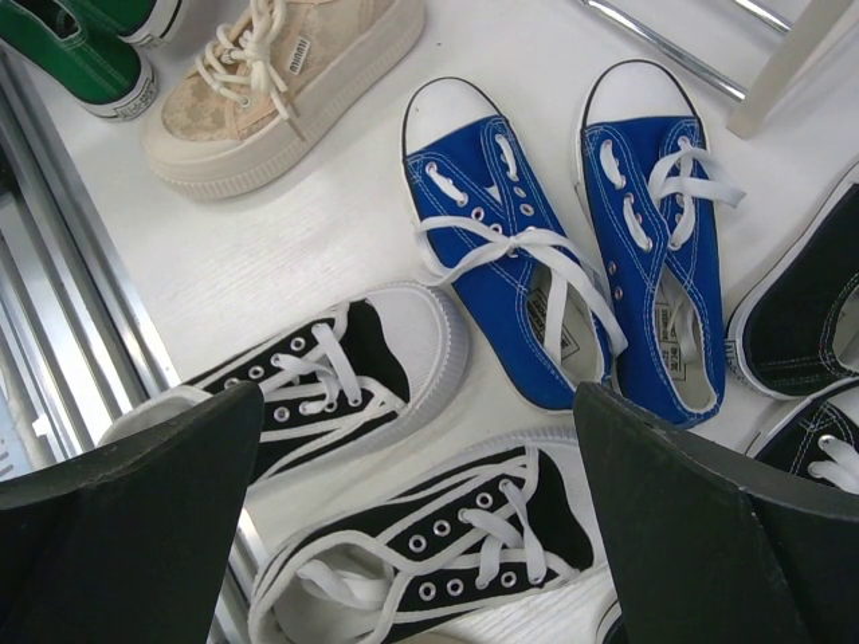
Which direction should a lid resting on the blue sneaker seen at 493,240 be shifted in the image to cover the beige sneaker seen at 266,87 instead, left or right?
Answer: left
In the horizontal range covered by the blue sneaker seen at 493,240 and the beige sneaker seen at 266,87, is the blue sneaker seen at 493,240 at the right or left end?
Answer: right
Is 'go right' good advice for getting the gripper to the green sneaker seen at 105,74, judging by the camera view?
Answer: no
